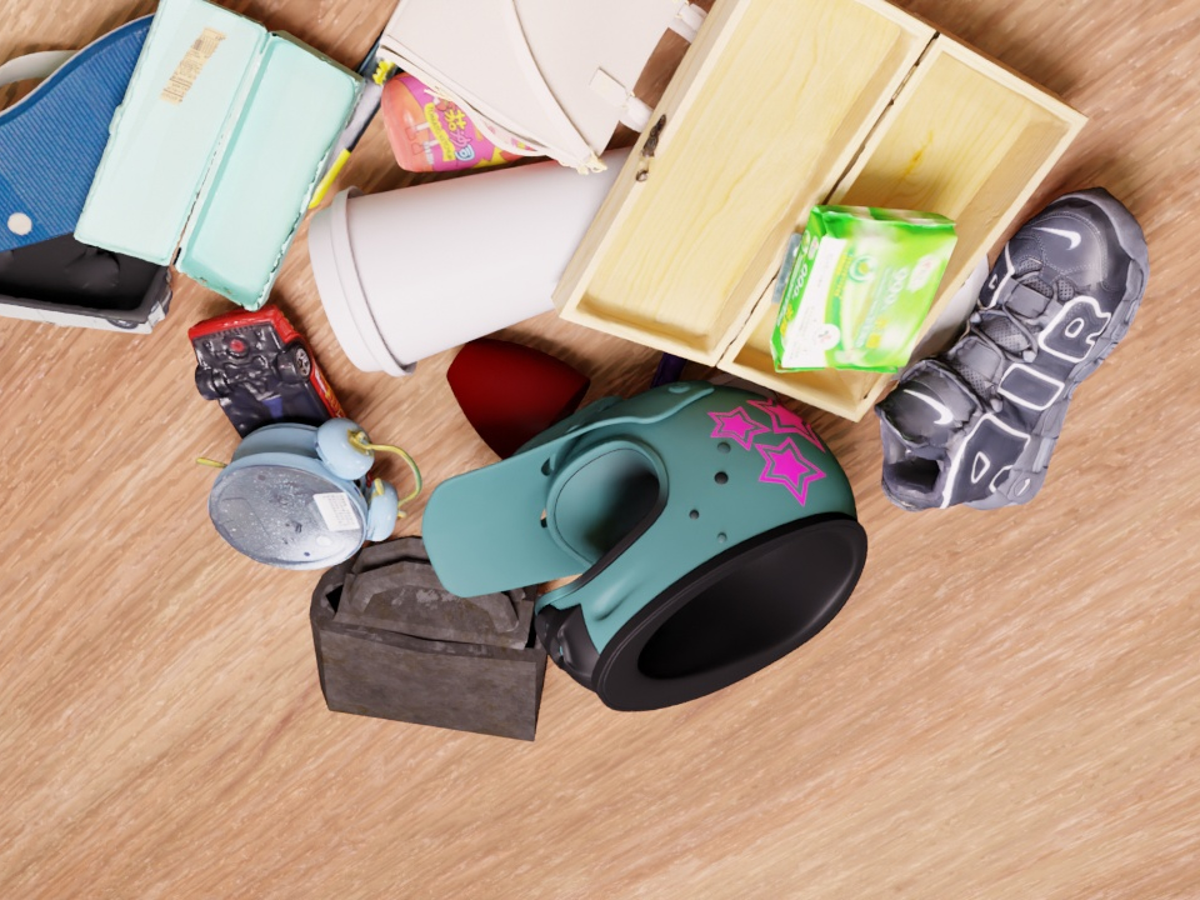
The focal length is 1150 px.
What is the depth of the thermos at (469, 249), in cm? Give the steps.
Edges: (309, 225), (616, 178)
Real span across the line of sight ≈ 21.0 cm
Span in pixels = sqrt((616 - 309)^2 + (225 - 178)^2) = 311 px
Distance from the camera = focal length * real span / span in pixels = 1150 * 21.0 / 311 = 77.7 cm
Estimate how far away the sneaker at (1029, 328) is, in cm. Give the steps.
Edges: (1137, 222), (906, 510)
Real span across the line of sight ≈ 24.6 cm
Span in pixels = sqrt((1137 - 906)^2 + (510 - 222)^2) = 369 px
Distance from the camera = focal length * real span / span in pixels = 1150 * 24.6 / 369 = 76.7 cm
